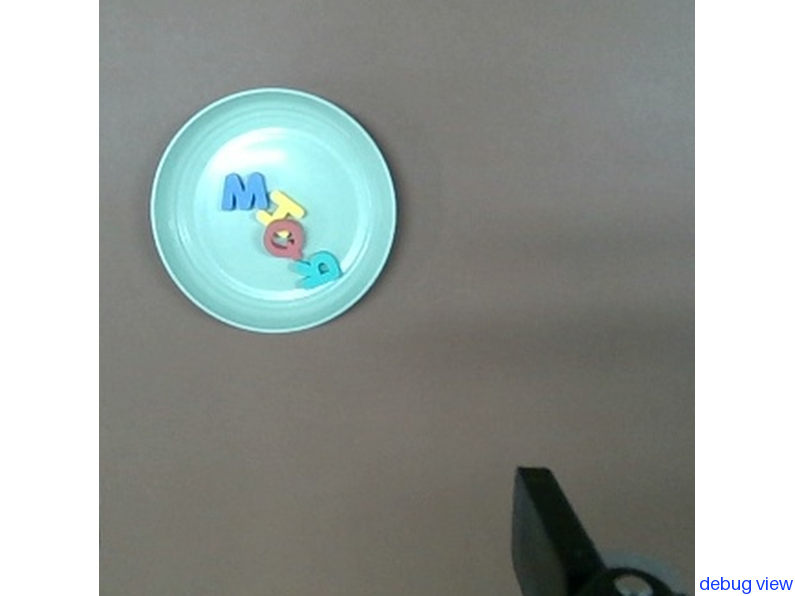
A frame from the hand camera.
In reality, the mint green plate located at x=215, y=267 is 20.2 centimeters wide.
